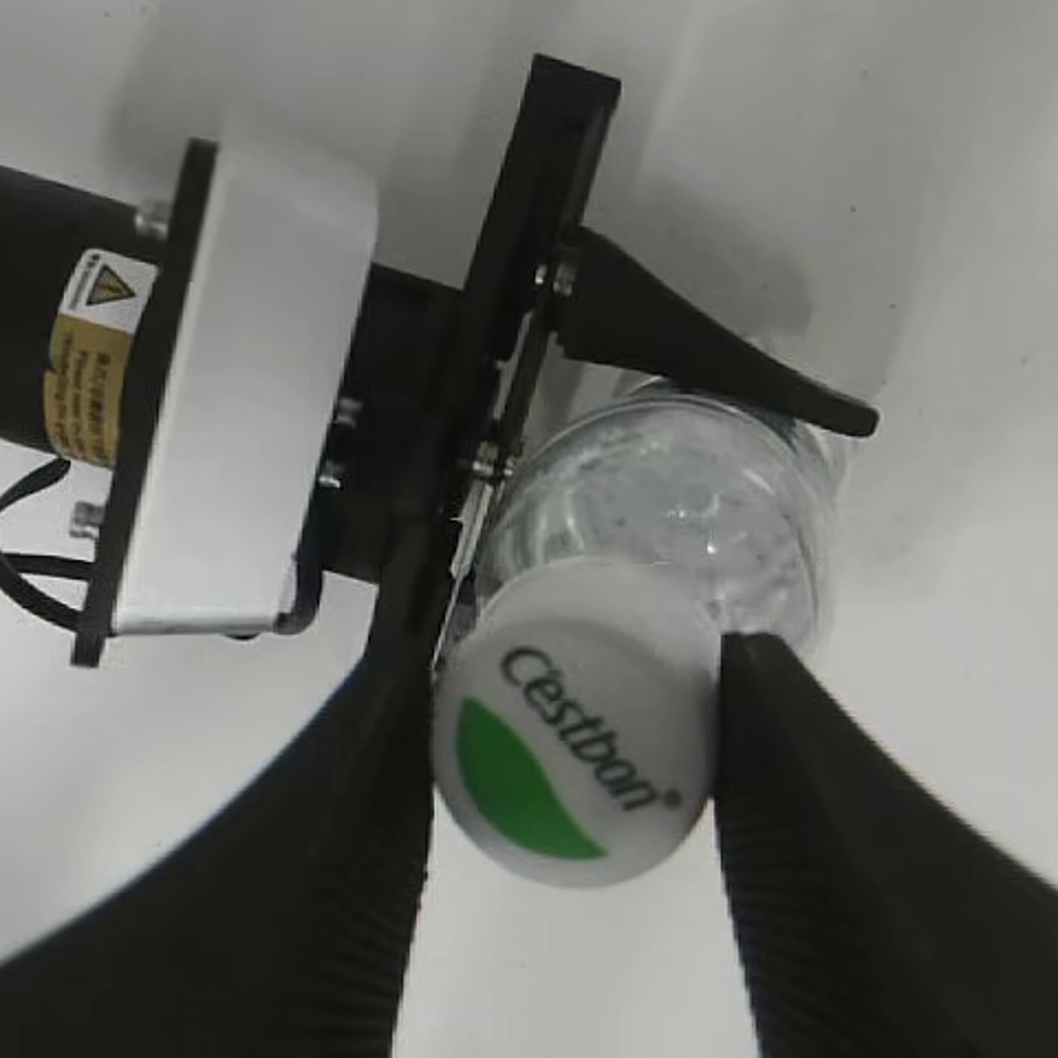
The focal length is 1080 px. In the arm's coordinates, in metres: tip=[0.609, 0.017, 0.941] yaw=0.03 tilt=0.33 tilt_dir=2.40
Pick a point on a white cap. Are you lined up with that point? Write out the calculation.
White cap: pixel (574, 750)
Spot straight below the gripper: (579, 715)
Error right in the image ≈ 0.000 m
Error up in the image ≈ -0.004 m
Image right, in the arm's axes = (cos(yaw), sin(yaw)) = (cos(0.03), sin(0.03)) = (1.000, 0.030)
Image up, in the arm's axes = (-sin(yaw), cos(yaw)) = (-0.030, 1.000)
Move = error right × image right + error up × image up = 0.000 × (1.000, 0.030) + (-0.004) × (-0.030, 1.000) = (0.000, -0.004) m
Goal = tip + move = (0.609, 0.017) + (0.000, -0.004) = (0.609, 0.013) m
Distance to move = √(0.000² + (-0.004)²) = 0.004 m
Lined up (within 0.02 m)? 0.004 < 0.02, so yes
